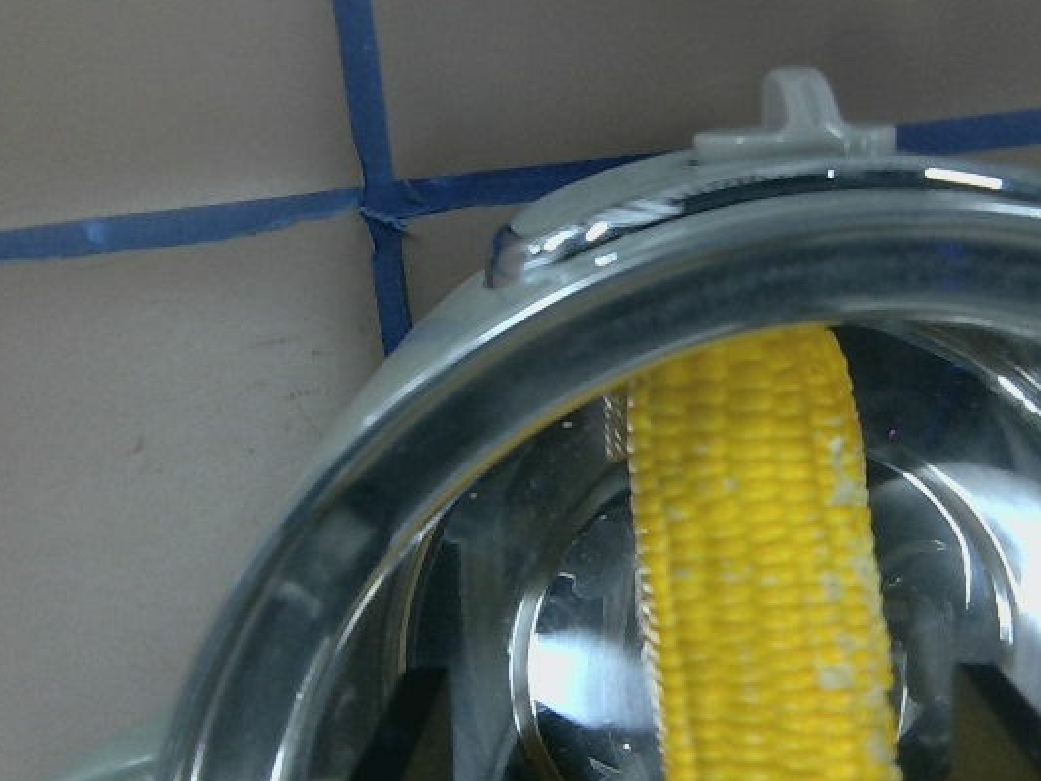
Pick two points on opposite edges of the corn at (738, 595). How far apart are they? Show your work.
True size ≈ 5.0 cm
Edges: (643, 608), (877, 577)
Apparent size = √((877 - 643)² + (608 - 577)²) = 236 px
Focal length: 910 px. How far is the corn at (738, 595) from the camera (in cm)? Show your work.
Depth = focal length · true size / apparent size = 910 · 5.0 / 236 = 19.3 cm
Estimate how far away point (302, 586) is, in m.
0.138
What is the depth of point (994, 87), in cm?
26.0
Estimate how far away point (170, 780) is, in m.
0.141
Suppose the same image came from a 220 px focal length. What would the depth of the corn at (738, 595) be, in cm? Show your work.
Depth = focal length · true size / apparent size = 220 · 5.0 / 236 = 4.7 cm
